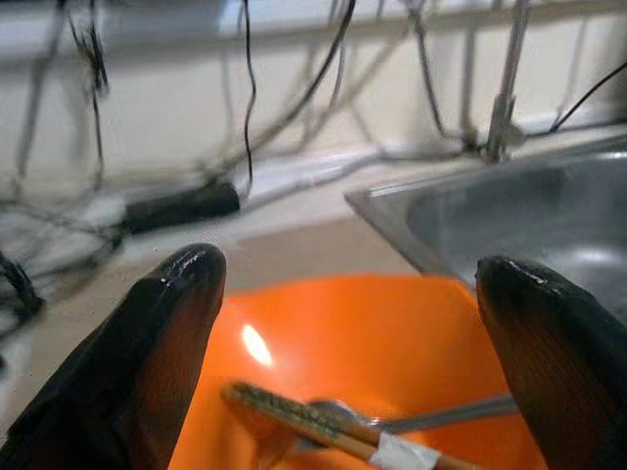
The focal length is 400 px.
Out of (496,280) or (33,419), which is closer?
(33,419)

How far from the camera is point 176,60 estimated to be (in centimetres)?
45.1

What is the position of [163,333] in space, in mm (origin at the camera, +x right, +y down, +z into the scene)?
(-26, 17, 66)

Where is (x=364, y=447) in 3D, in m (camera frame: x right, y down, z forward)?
(0.019, 0.090, 0.168)

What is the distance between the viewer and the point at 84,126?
0.451 meters

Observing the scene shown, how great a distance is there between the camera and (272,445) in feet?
0.695

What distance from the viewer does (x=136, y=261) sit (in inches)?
16.56

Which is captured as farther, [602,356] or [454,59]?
[454,59]

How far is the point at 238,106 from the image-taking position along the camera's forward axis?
0.495 meters

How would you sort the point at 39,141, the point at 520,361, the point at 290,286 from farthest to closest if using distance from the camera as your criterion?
the point at 39,141 > the point at 290,286 > the point at 520,361

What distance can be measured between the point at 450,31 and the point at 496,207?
255 millimetres

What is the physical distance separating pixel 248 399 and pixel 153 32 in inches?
15.26

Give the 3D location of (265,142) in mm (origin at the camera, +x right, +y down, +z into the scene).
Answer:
(-73, -123, 536)

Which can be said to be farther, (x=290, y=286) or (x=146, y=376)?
(x=290, y=286)

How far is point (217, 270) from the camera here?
0.314 ft

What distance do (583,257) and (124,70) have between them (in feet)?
2.352

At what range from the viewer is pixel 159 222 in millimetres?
466

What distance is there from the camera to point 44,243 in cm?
45.0

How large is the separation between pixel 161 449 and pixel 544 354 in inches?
2.81

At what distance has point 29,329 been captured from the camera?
1.102 feet

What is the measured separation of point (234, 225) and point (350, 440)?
0.340 metres

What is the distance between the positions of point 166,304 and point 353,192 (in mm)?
470

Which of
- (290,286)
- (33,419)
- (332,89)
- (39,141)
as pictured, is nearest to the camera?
(33,419)
